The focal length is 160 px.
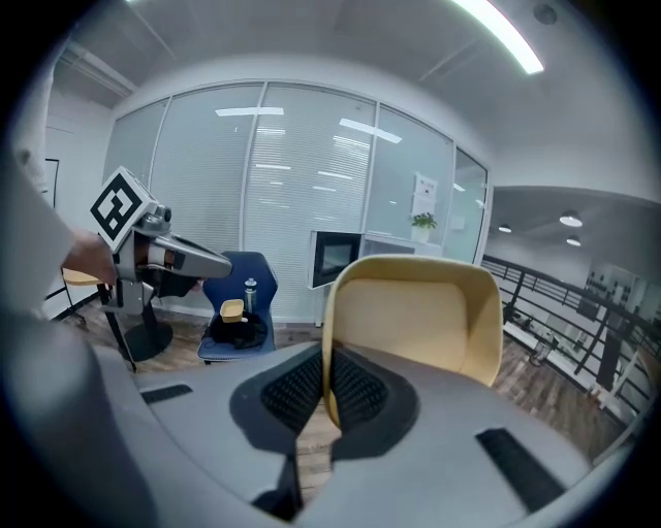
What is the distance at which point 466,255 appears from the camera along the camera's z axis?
1942 mm

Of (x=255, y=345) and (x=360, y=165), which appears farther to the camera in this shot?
(x=360, y=165)

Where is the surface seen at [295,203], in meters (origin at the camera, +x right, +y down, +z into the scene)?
(-0.314, -0.522, 1.272)

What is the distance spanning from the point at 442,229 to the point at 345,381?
2.12 m

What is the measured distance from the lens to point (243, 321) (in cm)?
73.6

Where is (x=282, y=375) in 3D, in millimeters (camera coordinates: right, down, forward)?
(-24, 53, 63)

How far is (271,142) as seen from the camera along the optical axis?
1.08 metres

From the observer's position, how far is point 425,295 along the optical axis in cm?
14.3

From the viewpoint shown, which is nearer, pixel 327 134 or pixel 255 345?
pixel 255 345

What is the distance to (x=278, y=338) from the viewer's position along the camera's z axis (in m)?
1.32

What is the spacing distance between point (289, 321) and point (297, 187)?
4.295 ft

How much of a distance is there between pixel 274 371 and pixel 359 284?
97mm

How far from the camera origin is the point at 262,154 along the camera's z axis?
3.593 feet

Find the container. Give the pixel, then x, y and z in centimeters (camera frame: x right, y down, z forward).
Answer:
[413, 310], at (8.1, 4.7, 14.1)

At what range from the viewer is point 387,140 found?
1257mm

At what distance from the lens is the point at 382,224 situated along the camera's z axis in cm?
147.2

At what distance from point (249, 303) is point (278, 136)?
135.3 cm

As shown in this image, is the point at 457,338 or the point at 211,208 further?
the point at 211,208
